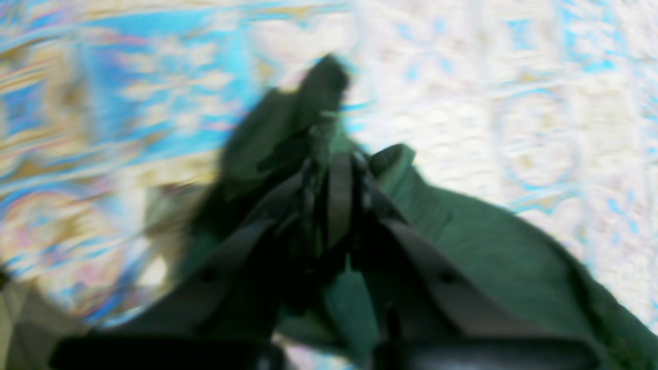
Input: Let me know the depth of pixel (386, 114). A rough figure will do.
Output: approx. 8 inches
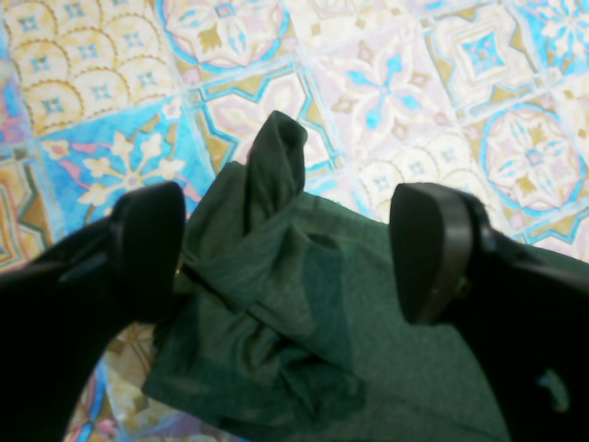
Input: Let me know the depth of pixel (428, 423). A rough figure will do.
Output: approx. 8 inches
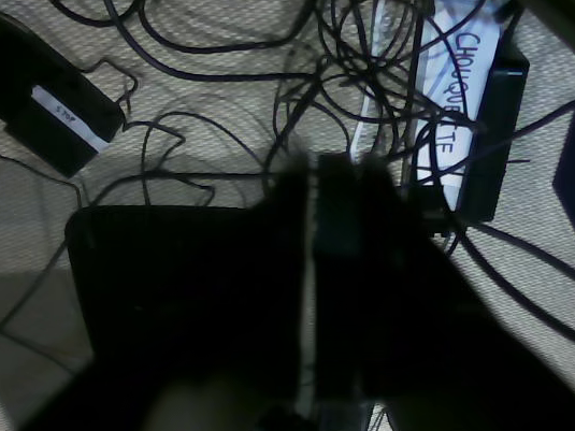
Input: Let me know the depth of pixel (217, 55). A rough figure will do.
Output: approx. 25 inches
